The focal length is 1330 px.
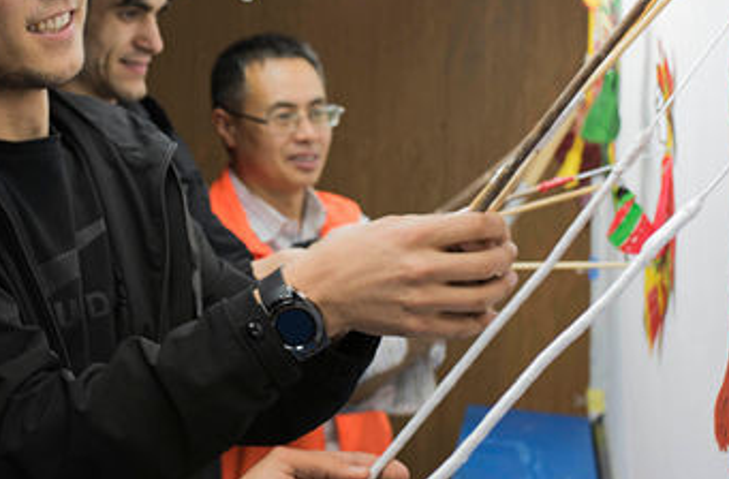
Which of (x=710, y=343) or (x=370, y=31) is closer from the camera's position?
(x=710, y=343)

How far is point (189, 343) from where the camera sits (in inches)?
45.7

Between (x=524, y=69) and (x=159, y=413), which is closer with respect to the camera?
(x=159, y=413)

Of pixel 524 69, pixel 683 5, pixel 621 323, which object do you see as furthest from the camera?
pixel 524 69

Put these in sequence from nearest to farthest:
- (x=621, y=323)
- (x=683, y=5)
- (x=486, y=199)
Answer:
(x=486, y=199), (x=683, y=5), (x=621, y=323)

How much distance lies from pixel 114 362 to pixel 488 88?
9.86 ft

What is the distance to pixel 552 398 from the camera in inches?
157

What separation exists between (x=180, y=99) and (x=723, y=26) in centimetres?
316

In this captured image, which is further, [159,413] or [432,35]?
[432,35]

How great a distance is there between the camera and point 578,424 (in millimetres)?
3616

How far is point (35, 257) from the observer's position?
1.28m

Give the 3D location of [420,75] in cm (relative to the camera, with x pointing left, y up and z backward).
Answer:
(-17, 50, -410)

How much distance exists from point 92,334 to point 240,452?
913mm

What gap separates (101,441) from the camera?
1.16 meters

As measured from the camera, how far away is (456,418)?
405 cm

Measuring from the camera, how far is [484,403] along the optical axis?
157 inches

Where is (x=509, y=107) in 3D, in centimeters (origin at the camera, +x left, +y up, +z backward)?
(-43, 40, -407)

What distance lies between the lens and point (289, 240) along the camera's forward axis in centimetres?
293

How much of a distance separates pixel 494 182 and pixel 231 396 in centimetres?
29

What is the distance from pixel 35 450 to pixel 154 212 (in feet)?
1.17

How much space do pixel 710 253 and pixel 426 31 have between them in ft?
9.62

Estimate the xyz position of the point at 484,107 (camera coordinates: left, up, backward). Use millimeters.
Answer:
(-355, 398, -4085)

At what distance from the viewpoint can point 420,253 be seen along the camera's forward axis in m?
1.10
